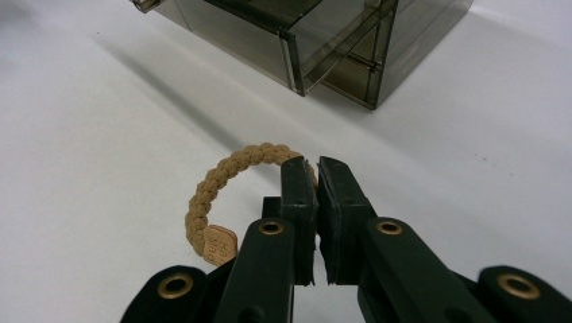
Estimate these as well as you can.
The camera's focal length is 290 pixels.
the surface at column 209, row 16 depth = 12.5 centimetres
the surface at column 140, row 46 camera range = 27.0 centimetres
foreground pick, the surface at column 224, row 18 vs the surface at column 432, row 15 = the surface at column 224, row 18
